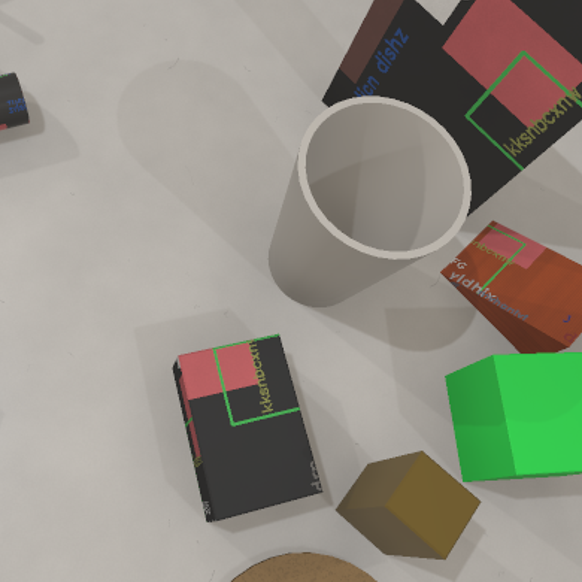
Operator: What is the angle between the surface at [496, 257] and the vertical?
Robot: about 61°
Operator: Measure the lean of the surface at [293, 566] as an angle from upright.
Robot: about 90°
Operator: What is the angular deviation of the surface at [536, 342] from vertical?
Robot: about 0°
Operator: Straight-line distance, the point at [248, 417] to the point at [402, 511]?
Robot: about 7.2 cm
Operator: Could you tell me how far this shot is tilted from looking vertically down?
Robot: about 22°
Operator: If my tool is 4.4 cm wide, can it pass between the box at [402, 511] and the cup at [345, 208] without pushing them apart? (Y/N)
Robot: Y
